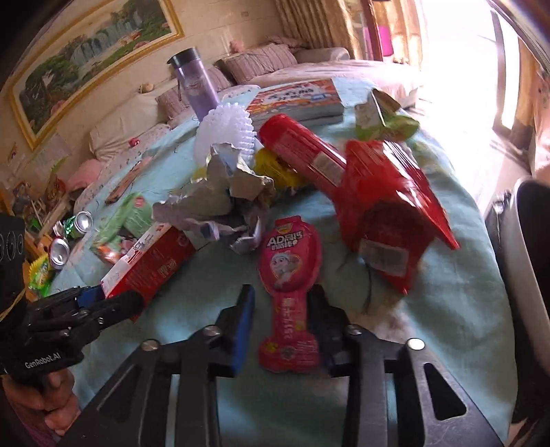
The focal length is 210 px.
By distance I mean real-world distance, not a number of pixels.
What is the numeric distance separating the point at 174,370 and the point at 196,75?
0.440m

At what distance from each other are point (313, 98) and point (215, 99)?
210 millimetres

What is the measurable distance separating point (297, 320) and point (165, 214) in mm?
100

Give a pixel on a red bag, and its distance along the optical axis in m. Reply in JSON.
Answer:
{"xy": [388, 210], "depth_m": 0.082}

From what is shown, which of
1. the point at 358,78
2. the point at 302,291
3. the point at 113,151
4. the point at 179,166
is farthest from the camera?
the point at 113,151

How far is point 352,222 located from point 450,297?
0.071 metres

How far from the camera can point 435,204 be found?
0.077 metres

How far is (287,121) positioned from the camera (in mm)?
139

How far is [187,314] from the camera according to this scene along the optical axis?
0.130 meters

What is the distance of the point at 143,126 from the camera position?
1.372m

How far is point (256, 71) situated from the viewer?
4.778 feet

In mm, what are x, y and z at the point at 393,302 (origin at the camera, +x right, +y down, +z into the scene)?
(61, 35, 96)

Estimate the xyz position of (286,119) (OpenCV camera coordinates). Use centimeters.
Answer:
(0.6, -8.6, 14.0)

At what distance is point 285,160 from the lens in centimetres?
14.2

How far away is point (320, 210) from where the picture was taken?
15.3 cm

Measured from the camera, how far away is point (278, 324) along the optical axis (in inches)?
3.86

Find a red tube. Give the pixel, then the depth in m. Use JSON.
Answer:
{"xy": [303, 151], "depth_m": 0.133}

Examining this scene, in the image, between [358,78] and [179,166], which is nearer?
[179,166]

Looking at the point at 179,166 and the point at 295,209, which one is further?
the point at 179,166

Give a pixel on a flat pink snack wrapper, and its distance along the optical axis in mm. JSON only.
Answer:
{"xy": [290, 289], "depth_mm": 106}
